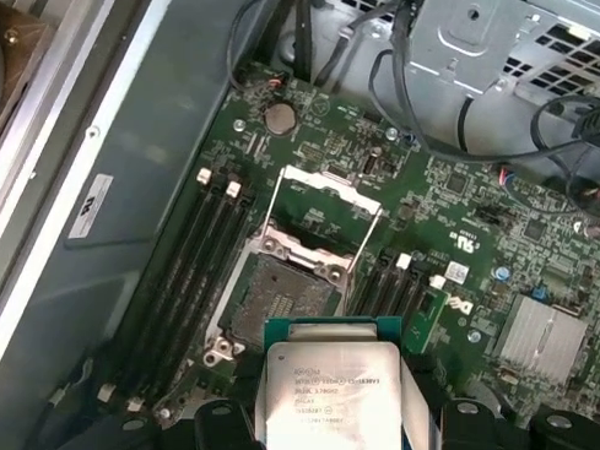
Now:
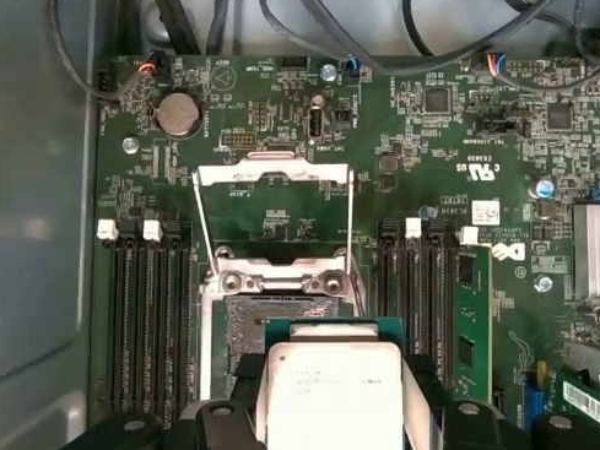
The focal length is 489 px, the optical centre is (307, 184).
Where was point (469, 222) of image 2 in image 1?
[442, 273]
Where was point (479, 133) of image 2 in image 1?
[475, 217]
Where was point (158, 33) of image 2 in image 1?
[287, 54]
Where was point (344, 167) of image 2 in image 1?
[378, 204]
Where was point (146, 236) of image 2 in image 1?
[228, 191]
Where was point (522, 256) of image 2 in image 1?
[467, 312]
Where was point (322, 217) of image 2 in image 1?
[345, 228]
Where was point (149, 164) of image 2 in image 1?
[245, 143]
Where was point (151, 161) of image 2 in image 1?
[248, 141]
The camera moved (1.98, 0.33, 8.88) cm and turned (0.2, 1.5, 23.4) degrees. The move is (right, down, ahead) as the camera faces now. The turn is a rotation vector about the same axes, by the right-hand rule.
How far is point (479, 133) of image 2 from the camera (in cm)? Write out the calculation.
Same point in image 1: (475, 217)
Lens distortion: small
Without the rotation = (475, 217) rotated by (-0.2, -1.5, -23.4) degrees = (461, 152)
Disparity in y = 152 − 133 = 19 px
Pixels from centre = 152 − 184 = -32 px
Depth = (focal length × move down − pixels from centre × move ahead) ÷ disparity = (489 × 0.33 − (-32) × 8.88) ÷ 19 = (161.37 − (-284.16)) ÷ 19 = 445.53 ÷ 19 = 23.4 cm
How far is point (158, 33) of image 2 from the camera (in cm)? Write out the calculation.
Same point in image 1: (287, 54)
Lens distortion: small
Without the rotation = (287, 54) rotated by (-0.2, -1.5, -23.4) degrees = (225, 77)
Disparity in x = 225 − 158 = 67 px
Pixels from centre = 225 − 307 = -82 px
Depth = (focal length × move right − pixels from centre × move ahead) ÷ disparity = (489 × 1.98 − (-82) × 8.88) ÷ 67 = (968.22 − (-728.16)) ÷ 67 = 1696.38 ÷ 67 = 25.3 cm
